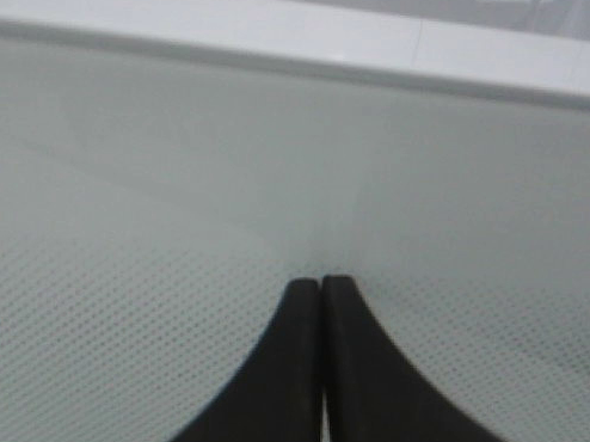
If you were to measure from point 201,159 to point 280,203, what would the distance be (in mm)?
18

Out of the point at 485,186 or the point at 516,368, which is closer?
the point at 485,186

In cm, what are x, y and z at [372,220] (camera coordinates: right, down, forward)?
(1.6, 0.0, 12.0)

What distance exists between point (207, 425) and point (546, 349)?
8.7 cm

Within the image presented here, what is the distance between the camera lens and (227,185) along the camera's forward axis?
120 mm

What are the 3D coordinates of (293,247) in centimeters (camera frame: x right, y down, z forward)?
(0.0, 0.6, 12.5)

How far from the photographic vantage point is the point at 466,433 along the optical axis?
6.9cm

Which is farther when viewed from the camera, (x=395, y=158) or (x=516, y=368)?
(x=516, y=368)

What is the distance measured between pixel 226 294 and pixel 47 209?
0.135 ft

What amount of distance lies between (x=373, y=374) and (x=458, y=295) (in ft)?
0.16

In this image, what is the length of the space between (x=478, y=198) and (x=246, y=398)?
0.06 meters

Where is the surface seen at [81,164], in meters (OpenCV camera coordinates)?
(-0.043, -0.012, 0.121)

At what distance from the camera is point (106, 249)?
0.13m

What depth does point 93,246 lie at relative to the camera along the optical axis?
0.13 m

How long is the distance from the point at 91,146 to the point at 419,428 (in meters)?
0.08

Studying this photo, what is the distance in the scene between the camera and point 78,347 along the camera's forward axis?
14.1 centimetres

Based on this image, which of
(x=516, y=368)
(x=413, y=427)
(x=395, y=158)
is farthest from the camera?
(x=516, y=368)

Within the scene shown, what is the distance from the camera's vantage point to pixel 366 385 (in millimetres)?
81

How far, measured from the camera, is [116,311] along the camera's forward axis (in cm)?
13.6

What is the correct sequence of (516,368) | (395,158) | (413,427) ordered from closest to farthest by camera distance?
(413,427) < (395,158) < (516,368)

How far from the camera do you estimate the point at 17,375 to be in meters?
0.15

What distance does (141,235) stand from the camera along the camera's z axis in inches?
5.01
